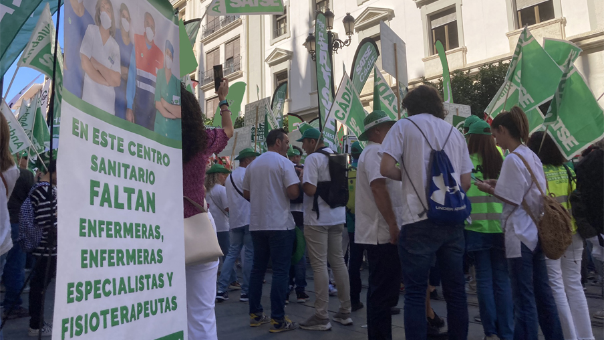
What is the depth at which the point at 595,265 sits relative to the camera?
618 centimetres

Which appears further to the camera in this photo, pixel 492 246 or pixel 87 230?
pixel 492 246

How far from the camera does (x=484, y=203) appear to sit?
3.70 metres

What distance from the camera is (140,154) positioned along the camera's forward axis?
161 centimetres

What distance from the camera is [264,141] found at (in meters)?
8.53

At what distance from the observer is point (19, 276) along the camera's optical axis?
540cm

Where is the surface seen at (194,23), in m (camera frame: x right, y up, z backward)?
(-0.98, 1.34, -4.08)

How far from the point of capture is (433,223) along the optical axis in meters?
2.67

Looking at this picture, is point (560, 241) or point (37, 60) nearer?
point (560, 241)

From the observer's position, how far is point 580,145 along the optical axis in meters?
3.99

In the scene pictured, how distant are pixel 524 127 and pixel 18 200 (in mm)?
5743

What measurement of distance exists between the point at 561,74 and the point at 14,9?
189 inches

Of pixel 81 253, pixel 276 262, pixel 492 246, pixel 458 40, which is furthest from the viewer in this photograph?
pixel 458 40

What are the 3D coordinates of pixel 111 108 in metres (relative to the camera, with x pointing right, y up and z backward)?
(-0.63, 0.20, -1.47)

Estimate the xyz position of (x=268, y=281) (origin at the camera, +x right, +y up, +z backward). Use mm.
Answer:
(-533, -1757, -7074)

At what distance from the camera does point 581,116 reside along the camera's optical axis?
13.6ft

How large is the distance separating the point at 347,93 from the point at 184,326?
4.23 metres

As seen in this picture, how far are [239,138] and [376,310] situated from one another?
651 centimetres

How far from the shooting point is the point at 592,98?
416 centimetres

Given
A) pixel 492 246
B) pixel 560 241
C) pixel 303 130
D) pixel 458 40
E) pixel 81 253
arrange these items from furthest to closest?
pixel 458 40, pixel 303 130, pixel 492 246, pixel 560 241, pixel 81 253

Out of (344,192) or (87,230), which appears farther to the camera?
(344,192)

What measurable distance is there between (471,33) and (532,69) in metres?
12.5

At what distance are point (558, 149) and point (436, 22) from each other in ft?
49.9
